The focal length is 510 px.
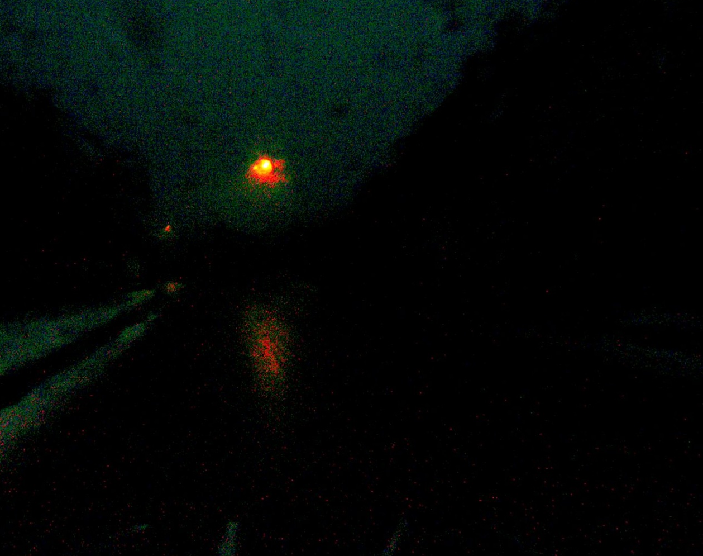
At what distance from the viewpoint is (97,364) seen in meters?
7.32

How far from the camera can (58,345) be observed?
8559 mm

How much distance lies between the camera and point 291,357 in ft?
28.7

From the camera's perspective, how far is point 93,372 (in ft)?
22.0

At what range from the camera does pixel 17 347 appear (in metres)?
8.05

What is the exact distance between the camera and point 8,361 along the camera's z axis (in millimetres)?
6930

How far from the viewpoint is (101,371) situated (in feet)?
22.5

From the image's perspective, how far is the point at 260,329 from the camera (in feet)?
40.2

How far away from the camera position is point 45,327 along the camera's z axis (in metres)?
10.9
